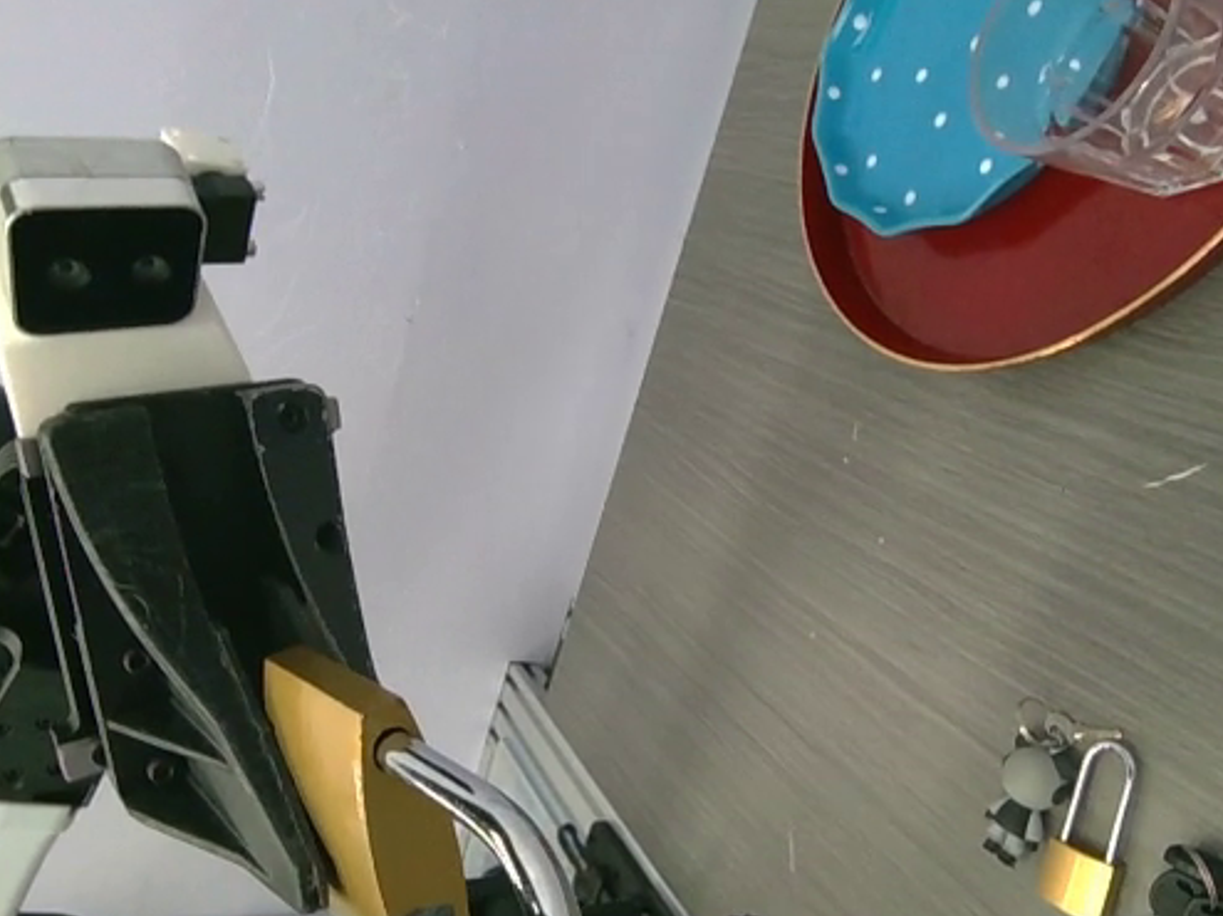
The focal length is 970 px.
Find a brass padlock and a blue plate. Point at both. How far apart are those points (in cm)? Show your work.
Brass padlock: at (1080, 882), depth ≈ 40.8 cm
Blue plate: at (909, 164), depth ≈ 47.2 cm
Gap across the image ≈ 33.3 cm
Depth gap = 47.2 - 40.8 = 6.4 cm
Total distance = √(gap across the image² + depth gap²) = √(33.3² + 6.4²) = 33.9 cm
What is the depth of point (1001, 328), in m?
0.440
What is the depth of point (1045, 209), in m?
0.421
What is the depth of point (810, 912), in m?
0.580
